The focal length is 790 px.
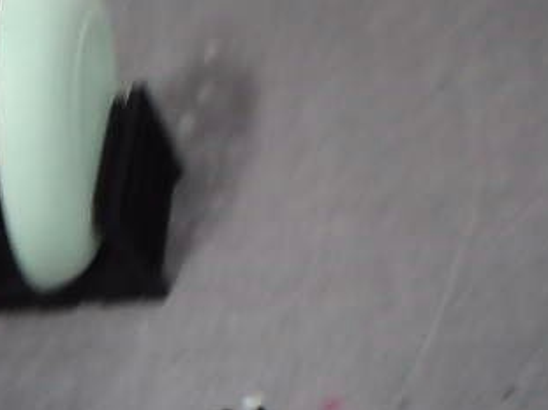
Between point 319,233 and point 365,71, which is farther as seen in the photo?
point 365,71

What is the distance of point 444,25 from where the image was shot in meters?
0.59

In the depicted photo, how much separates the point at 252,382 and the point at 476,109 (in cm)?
23.6

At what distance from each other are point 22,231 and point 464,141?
0.918 ft

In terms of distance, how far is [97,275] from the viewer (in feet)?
1.54

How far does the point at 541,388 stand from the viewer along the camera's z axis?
38.8 centimetres

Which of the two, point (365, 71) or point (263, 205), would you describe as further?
point (365, 71)

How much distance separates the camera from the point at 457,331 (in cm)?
42.0

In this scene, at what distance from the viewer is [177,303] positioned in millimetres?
475

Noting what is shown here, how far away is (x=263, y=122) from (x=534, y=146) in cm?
18.3

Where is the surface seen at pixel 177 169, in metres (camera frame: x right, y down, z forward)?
(-0.067, -0.024, 0.549)

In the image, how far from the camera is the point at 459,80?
1.806ft

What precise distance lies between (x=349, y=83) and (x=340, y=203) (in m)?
0.11

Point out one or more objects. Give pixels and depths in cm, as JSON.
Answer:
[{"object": "pale green plate", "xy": [50, 101], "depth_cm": 36.8}]

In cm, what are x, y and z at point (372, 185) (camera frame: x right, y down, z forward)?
(6.2, -1.2, 50.4)

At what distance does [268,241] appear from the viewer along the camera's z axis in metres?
0.49

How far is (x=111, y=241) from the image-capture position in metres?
0.44

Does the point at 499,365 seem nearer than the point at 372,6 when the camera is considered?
Yes
